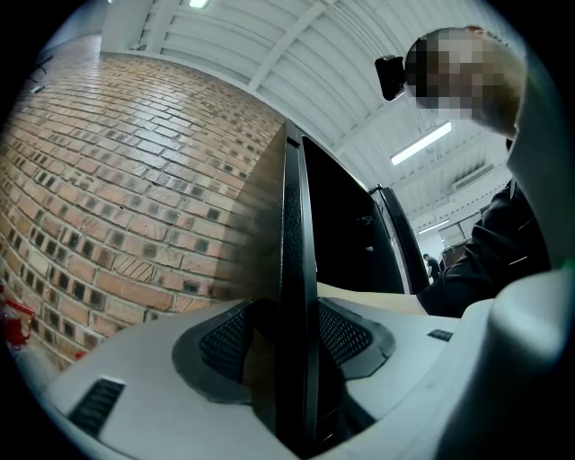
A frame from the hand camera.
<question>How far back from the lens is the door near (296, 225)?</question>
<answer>That's 0.119 metres.</answer>
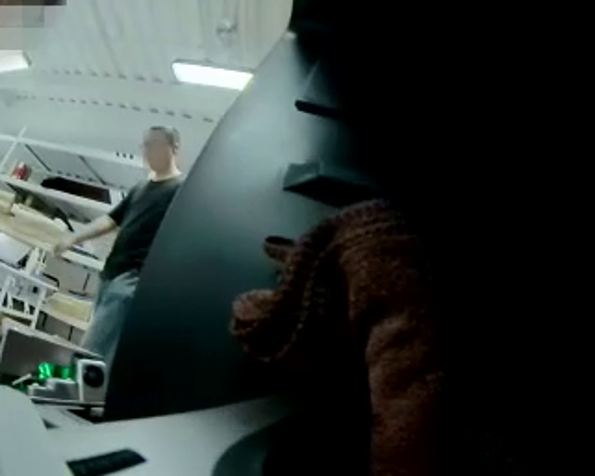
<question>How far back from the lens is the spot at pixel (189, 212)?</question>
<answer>That's 0.147 metres.</answer>
